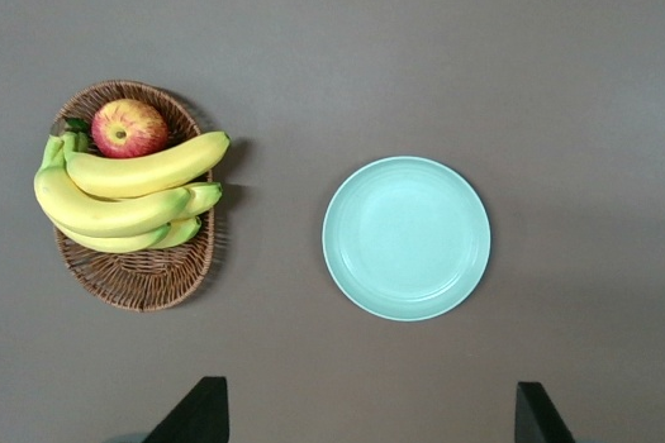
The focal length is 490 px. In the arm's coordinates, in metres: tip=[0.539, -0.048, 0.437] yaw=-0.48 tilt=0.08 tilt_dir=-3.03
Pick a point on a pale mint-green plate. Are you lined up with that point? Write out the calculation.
Pale mint-green plate: at (405, 224)
Going straight down, the gripper lands at: (418, 226)
Gap right in the picture ~ -0.016 m
Gap up in the picture ~ 0.002 m
Picture right, in the arm's axes = (cos(yaw), sin(yaw)) = (cos(-0.48), sin(-0.48)) = (0.887, -0.462)
Picture up, in the arm's axes = (-sin(yaw), cos(yaw)) = (0.462, 0.887)
Move = gap right * picture right + gap up * picture up = -0.016 * (0.887, -0.462) + 0.002 * (0.462, 0.887) = (-0.013, 0.009) m
New position = tip + move = (0.539, -0.048) + (-0.013, 0.009) = (0.526, -0.039) m
Length of the move = sqrt((-0.013)**2 + 0.009**2) = 0.016 m
Lined up (within 0.02 m)? 0.016 < 0.02, so yes
